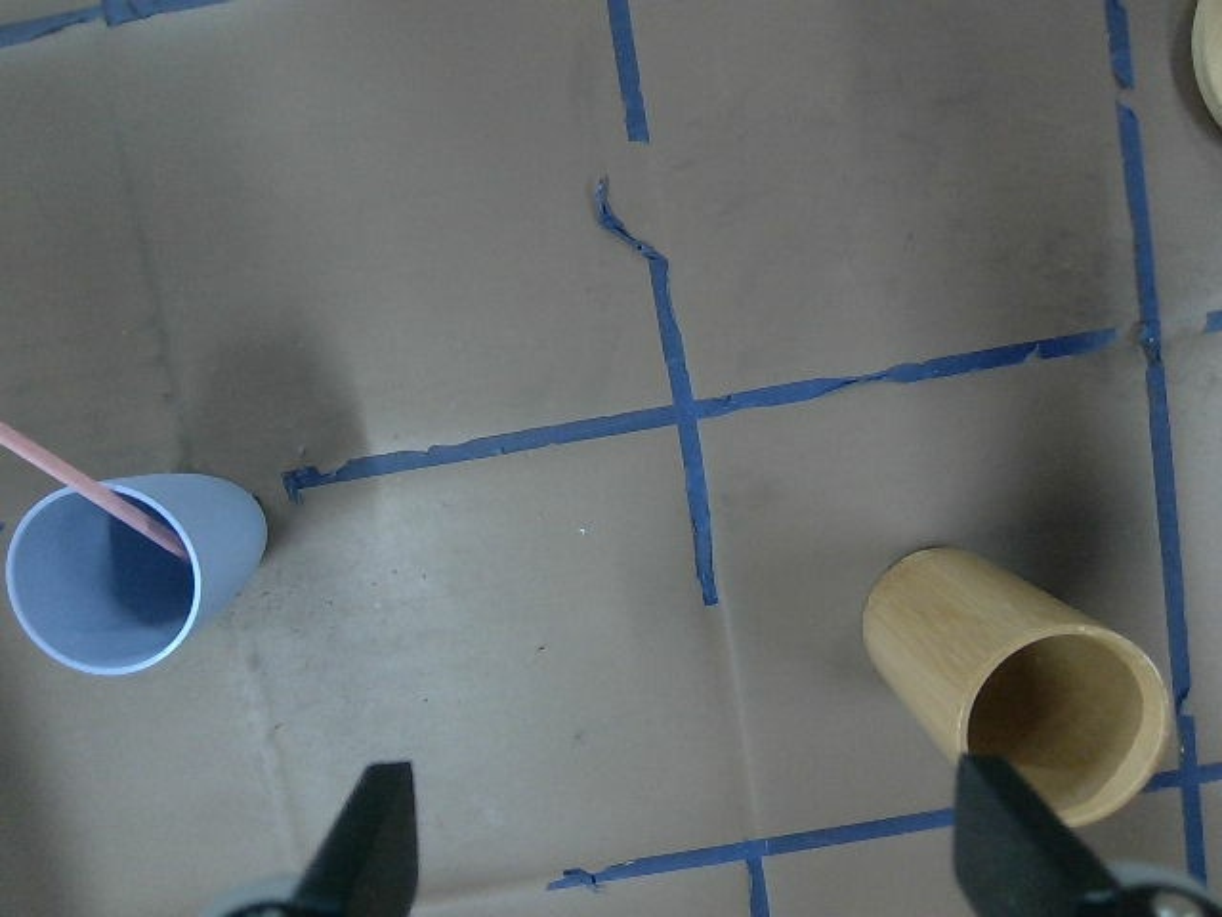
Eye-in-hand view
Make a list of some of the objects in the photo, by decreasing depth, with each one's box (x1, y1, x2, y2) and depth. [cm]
- blue plastic cup: [6, 474, 267, 674], 38.8 cm
- pink straw: [0, 422, 189, 560], 33.8 cm
- beige round object: [863, 548, 1170, 825], 33.2 cm

